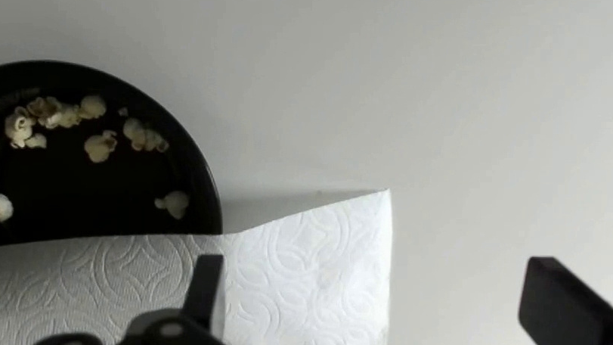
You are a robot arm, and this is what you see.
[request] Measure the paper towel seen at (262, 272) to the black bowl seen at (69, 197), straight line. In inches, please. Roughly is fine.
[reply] 5 in
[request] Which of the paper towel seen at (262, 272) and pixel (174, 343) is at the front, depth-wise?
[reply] pixel (174, 343)
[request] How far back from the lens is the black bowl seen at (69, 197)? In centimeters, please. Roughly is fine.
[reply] 35 cm
